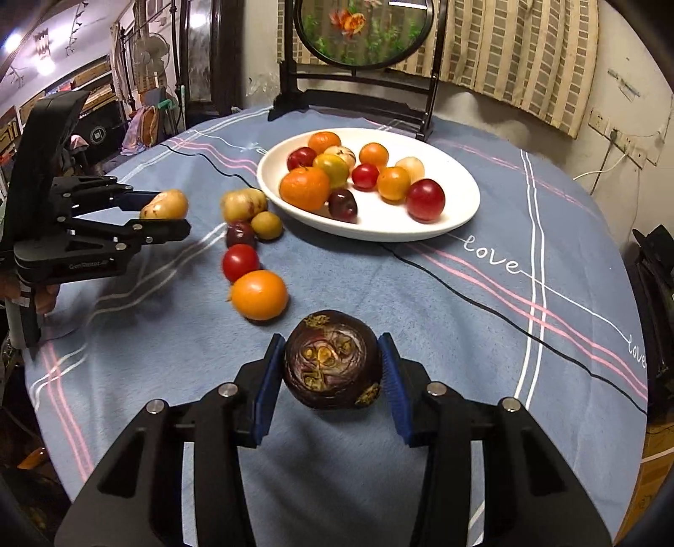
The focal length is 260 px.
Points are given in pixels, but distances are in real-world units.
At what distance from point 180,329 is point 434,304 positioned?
0.635 ft

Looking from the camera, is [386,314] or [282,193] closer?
[386,314]

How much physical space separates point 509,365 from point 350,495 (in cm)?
13.9

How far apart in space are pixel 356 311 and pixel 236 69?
1.744 metres

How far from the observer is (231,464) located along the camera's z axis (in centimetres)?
4.5

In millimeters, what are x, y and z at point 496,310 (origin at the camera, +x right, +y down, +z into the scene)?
(133, 29, 181)

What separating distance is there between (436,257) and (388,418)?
145mm

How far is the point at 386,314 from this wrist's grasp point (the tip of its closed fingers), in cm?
6.3

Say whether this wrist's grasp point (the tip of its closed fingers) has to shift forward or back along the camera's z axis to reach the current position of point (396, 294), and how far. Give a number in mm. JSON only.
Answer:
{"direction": "forward", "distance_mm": 63}

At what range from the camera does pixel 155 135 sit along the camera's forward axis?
136.8 centimetres

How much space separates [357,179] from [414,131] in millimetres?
320

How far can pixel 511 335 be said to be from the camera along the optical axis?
16.5cm

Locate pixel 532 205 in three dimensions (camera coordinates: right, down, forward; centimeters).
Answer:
(28.8, -10.1, 28.4)

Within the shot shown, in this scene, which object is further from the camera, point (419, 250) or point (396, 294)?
point (419, 250)

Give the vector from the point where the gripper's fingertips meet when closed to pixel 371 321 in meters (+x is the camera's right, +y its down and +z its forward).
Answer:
(0.025, -0.004, 0.048)

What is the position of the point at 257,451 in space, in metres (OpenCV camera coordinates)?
(-0.043, 0.100, 0.117)

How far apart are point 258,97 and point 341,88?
519 millimetres

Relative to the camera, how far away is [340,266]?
0.695 feet

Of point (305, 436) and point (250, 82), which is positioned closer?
point (305, 436)

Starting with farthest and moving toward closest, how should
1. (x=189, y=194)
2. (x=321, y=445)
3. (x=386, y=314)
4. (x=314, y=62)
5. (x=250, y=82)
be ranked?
(x=250, y=82)
(x=314, y=62)
(x=189, y=194)
(x=386, y=314)
(x=321, y=445)

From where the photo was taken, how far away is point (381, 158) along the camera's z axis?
292 millimetres

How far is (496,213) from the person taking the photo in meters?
0.268

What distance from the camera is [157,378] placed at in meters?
0.138

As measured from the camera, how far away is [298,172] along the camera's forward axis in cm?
21.0

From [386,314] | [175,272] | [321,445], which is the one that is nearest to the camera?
[321,445]

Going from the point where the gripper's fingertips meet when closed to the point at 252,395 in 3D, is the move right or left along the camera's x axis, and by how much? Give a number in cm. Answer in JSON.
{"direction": "left", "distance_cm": 2.7}

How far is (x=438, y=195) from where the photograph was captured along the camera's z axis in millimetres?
223
